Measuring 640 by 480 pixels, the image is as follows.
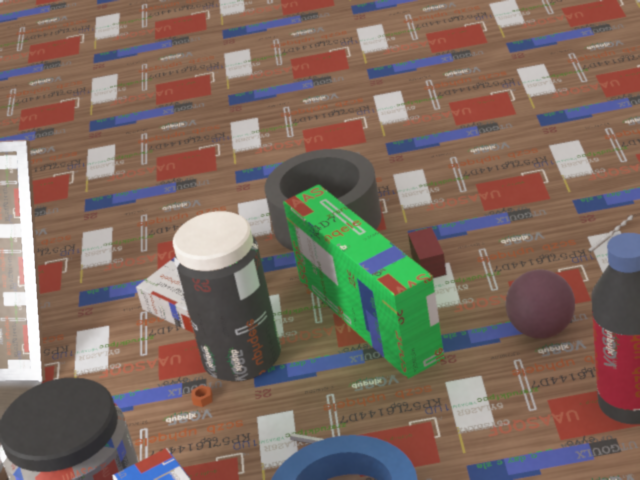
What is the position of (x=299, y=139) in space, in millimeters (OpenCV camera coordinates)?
(-21, -104, 1524)

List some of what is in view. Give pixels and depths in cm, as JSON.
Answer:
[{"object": "block", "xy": [427, 252], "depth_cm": 129.5}, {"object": "box", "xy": [365, 280], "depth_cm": 118.9}]

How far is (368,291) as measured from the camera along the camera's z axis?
1193 mm

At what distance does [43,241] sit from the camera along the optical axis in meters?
1.447

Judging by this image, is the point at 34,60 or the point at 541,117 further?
the point at 34,60

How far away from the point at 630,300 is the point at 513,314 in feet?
0.503

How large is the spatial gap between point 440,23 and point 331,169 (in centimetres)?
34.6

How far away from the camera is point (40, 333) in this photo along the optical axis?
1257 mm

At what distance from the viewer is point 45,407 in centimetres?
101.0

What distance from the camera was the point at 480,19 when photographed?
166.8 cm

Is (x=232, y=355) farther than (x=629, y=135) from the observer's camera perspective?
No

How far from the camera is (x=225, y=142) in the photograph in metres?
1.542

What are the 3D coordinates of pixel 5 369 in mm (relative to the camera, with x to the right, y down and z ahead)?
(-270, 111, 1263)

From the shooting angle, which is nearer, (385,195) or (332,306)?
(332,306)

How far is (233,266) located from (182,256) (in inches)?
1.62

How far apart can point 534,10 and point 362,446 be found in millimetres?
722

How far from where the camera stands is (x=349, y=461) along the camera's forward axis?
111.8 centimetres

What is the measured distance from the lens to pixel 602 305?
1.070 m
